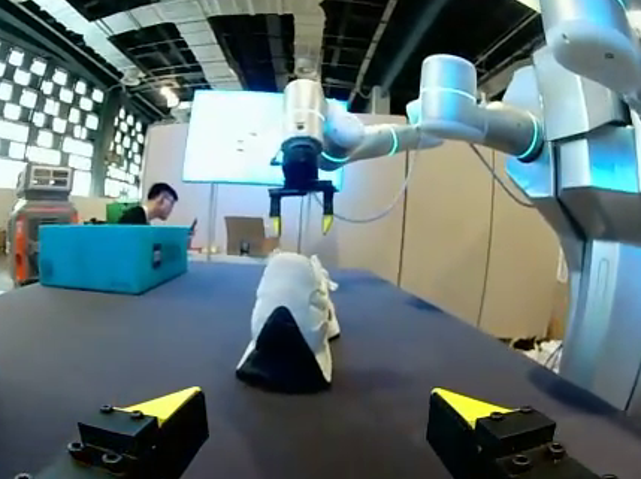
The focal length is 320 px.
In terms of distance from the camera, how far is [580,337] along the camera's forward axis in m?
0.487

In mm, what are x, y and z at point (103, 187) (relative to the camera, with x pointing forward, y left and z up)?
(5553, 4595, 1249)

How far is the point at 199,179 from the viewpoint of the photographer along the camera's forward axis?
1.885m

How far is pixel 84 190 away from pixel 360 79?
6.179m

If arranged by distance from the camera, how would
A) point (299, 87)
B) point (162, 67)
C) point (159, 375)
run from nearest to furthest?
point (159, 375)
point (299, 87)
point (162, 67)

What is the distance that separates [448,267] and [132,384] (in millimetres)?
2562

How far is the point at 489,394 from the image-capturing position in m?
0.259

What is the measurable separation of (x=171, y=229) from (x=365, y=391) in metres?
0.670

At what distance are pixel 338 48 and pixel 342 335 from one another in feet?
20.752

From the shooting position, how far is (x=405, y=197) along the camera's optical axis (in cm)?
244.5

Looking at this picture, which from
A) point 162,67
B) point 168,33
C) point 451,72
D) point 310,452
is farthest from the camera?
point 162,67

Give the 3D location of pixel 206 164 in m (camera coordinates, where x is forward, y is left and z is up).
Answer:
(1.888, 0.716, 0.488)

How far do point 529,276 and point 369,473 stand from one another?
3001 millimetres

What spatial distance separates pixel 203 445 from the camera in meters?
0.169

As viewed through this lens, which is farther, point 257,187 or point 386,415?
point 257,187

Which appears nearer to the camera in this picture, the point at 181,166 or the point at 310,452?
the point at 310,452

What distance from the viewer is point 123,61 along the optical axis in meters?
4.775

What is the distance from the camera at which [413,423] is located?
21.8cm

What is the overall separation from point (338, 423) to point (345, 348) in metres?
0.173

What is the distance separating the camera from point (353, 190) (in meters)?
2.435

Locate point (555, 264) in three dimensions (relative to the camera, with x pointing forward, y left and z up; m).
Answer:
(2.456, -2.283, -0.178)

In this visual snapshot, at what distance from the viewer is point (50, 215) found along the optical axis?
227.6 centimetres

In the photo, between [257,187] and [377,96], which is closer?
[257,187]
